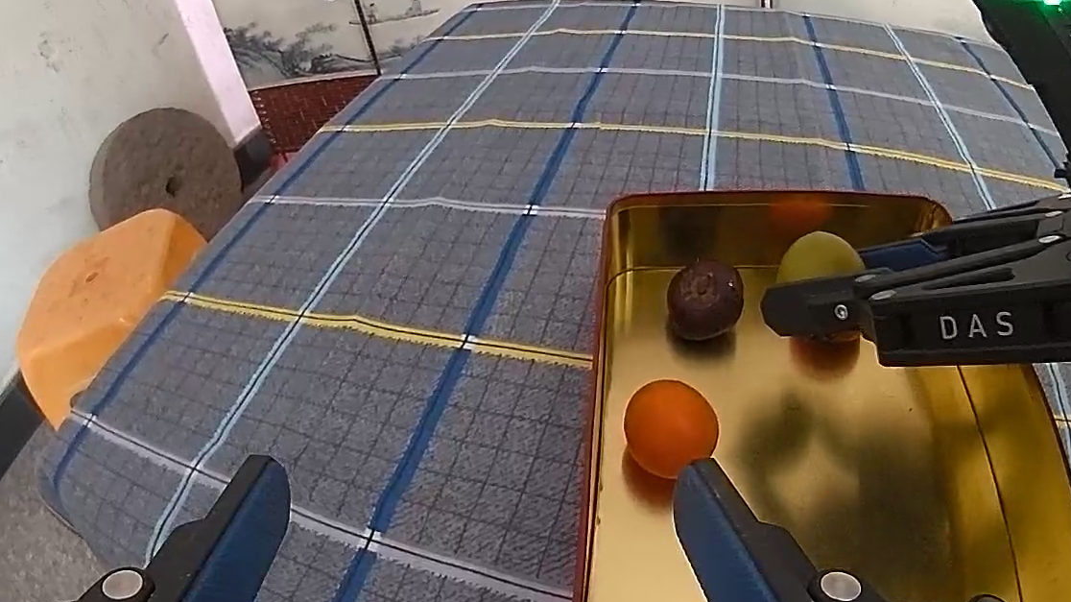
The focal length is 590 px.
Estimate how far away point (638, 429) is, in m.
0.20
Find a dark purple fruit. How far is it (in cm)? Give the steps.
Pixel: (705, 300)
Edges: (705, 259), (705, 343)
Size in the image = 343 − 259 = 84 px
Actual size ≈ 3.8 cm
Depth = focal length × actual size / size in the image = 590 × 3.8 / 84 = 26.7 cm
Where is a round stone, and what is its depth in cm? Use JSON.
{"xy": [165, 174], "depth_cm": 143.0}
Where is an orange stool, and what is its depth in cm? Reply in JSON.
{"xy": [111, 302], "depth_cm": 69.2}
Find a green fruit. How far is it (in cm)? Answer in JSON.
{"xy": [819, 260], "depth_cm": 21.2}
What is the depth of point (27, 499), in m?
1.06
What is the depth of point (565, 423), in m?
0.25
